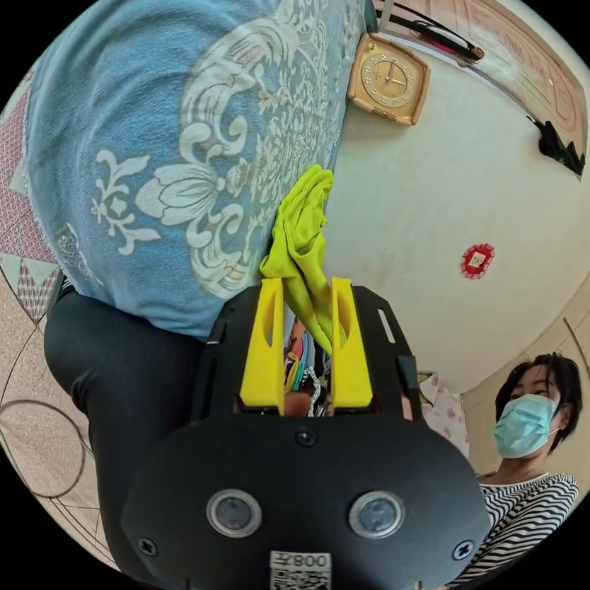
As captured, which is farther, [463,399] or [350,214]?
[463,399]

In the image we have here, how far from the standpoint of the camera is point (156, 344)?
17.9cm

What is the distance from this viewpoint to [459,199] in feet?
3.40

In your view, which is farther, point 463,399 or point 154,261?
point 463,399

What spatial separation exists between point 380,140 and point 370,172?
239 mm

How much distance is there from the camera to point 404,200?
3.912ft

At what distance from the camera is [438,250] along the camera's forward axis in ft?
4.47

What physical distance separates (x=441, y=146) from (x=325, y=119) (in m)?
1.05

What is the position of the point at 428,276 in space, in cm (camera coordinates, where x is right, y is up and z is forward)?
(121.6, 15.7, 156.3)

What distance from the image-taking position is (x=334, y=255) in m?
1.66

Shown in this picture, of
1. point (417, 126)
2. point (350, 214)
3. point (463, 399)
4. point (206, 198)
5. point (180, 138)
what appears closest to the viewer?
point (180, 138)

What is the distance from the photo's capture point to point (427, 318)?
1901mm

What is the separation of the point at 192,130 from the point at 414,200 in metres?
1.53

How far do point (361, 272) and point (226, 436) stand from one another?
5.877 ft

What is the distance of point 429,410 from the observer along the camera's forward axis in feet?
7.12

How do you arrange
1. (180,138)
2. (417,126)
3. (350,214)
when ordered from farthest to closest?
(350,214) → (417,126) → (180,138)

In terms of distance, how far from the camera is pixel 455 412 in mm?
2125

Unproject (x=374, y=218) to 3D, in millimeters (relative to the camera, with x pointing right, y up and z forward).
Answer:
(595, 571, 1354)

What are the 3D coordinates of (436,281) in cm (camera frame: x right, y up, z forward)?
(131.4, 11.9, 156.8)

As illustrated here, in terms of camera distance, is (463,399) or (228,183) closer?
(228,183)

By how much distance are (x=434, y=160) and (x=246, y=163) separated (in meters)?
1.48

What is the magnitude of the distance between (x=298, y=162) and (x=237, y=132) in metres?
0.28

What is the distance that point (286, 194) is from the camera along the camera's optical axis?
32.8cm
